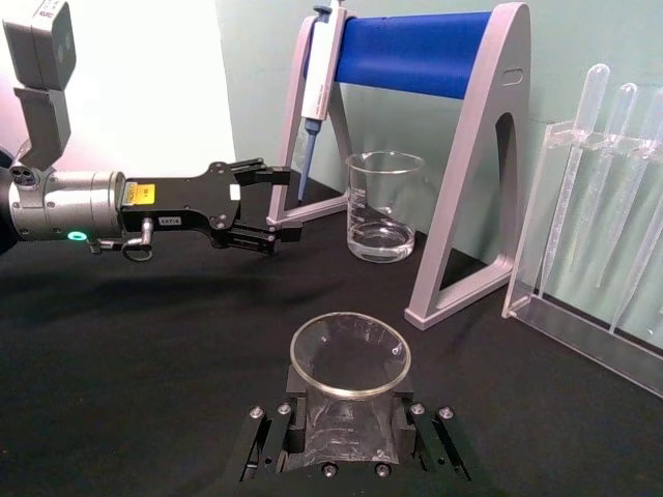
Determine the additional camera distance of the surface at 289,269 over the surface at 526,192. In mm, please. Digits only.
71
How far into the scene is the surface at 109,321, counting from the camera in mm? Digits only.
398
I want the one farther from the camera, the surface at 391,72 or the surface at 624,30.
surface at 391,72
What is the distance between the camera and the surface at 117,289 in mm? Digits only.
448
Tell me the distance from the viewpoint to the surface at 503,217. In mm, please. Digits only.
429
